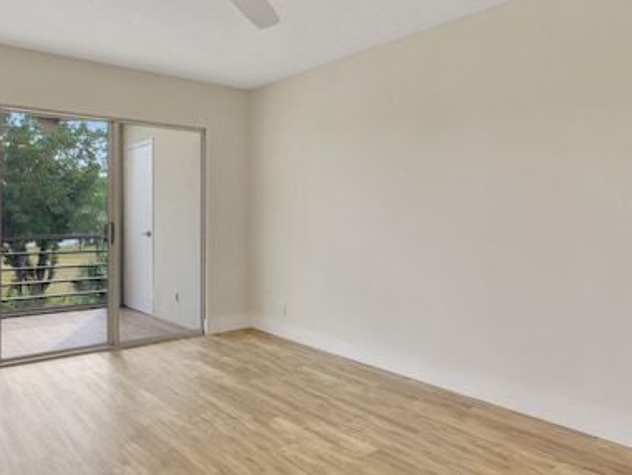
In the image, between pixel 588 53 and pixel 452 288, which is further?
pixel 452 288

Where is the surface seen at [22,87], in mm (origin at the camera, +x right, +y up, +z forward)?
(-2368, 1210, 3600)

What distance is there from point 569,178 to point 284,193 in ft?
8.35

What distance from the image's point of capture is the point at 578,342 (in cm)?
298

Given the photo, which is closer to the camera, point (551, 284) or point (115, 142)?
point (551, 284)

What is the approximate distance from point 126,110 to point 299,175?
1709mm

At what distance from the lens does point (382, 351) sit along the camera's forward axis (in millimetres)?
3982

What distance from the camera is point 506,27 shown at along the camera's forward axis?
3175 mm

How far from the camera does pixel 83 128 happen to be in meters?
4.03

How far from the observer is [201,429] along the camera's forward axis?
9.00 ft

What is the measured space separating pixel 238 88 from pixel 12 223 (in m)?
2.58

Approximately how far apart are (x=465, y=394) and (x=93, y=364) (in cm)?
283

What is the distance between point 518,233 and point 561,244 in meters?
0.25

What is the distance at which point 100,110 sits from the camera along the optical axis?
13.2 ft

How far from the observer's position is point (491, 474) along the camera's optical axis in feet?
8.04

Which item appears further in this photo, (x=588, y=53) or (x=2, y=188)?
(x=2, y=188)

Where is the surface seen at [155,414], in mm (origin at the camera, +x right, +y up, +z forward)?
(-995, -1079, 2903)

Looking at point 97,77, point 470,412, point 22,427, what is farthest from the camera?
point 97,77

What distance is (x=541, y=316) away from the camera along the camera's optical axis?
10.2 ft

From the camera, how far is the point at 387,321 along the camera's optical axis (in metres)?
3.94

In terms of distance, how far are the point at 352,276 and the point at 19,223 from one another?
281 cm

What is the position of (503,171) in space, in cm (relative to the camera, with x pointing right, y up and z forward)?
(118, 43, 325)

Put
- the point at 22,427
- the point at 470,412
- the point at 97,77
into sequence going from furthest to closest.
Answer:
1. the point at 97,77
2. the point at 470,412
3. the point at 22,427
